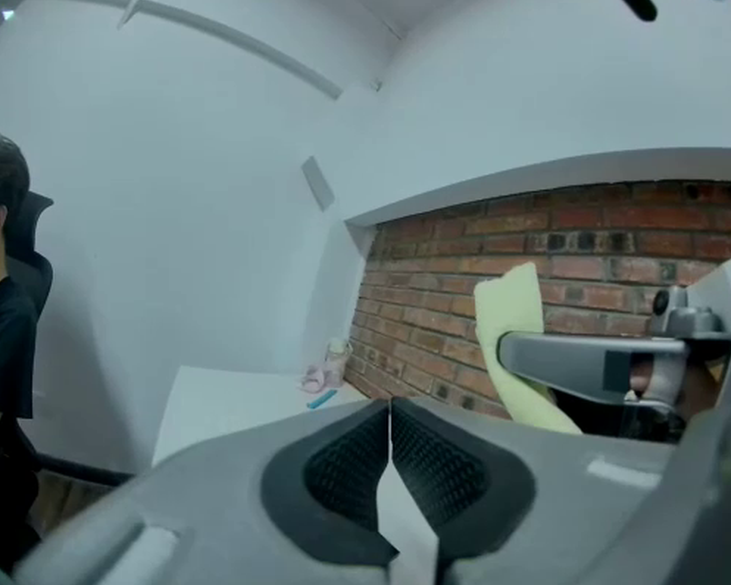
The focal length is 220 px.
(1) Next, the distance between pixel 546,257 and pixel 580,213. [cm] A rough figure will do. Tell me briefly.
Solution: Somewhere around 13 cm.
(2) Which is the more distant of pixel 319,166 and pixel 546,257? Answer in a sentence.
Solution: Pixel 319,166 is farther.
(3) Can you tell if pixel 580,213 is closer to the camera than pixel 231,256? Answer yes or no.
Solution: Yes.
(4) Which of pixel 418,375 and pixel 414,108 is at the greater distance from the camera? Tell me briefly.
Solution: Probably pixel 414,108.
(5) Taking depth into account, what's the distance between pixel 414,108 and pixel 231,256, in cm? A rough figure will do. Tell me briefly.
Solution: approx 91 cm
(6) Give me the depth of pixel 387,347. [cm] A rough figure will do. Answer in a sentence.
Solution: It's 75 cm away.
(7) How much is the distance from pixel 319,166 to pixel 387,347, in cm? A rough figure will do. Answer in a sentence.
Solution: The distance is about 77 cm.
